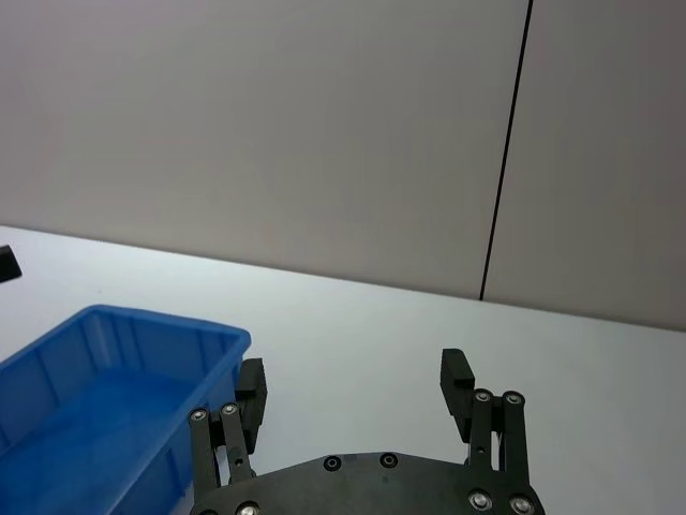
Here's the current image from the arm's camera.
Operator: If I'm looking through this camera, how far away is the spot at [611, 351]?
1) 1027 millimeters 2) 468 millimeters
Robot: 2) 468 millimeters
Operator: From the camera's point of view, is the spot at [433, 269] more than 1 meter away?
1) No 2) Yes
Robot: 1) No
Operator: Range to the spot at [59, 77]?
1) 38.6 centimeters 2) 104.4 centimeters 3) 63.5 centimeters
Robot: 3) 63.5 centimeters
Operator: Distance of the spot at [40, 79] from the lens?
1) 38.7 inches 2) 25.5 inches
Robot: 2) 25.5 inches
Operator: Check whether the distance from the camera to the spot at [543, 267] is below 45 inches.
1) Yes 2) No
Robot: 1) Yes
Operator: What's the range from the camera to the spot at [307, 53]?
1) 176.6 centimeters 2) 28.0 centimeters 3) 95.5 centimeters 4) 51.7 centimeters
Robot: 4) 51.7 centimeters
